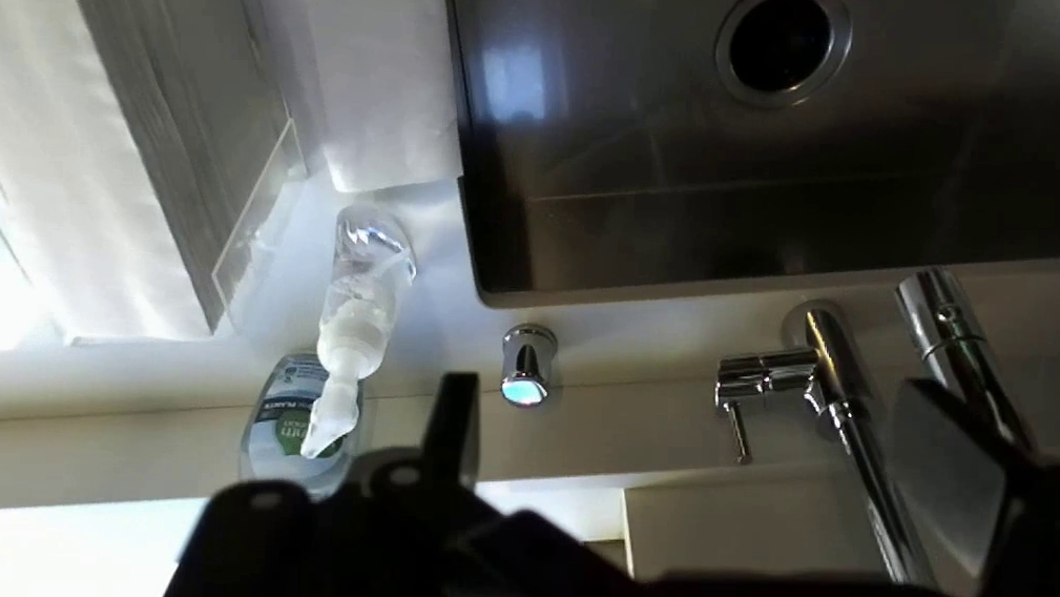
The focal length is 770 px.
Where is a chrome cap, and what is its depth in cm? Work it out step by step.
Location: (528, 352)
Endpoints: (526, 407), (531, 324)
Size in the image = √((531 − 526)² + (407 − 324)²) = 83 px
Actual size ≈ 7.1 cm
Distance from the camera = focal length × actual size / size in the image = 770 × 7.1 / 83 = 65.9 cm
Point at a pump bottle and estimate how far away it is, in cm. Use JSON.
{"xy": [367, 279], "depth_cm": 53.0}
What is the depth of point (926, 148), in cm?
75.4
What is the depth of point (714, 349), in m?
0.68
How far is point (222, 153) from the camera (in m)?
0.43
